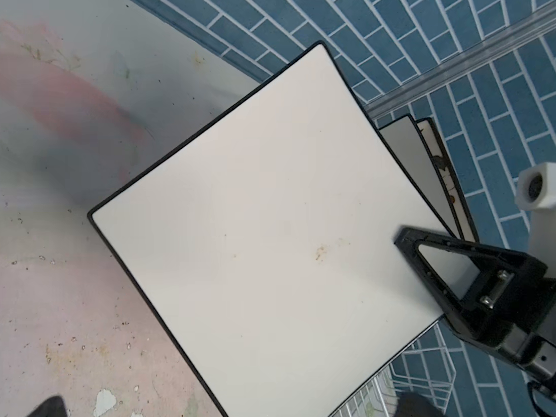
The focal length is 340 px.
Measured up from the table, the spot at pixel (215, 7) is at 45 millimetres.
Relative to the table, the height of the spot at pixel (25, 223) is 0 millimetres.
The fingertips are 236 millimetres off the table.
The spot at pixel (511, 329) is 282 millimetres above the table.
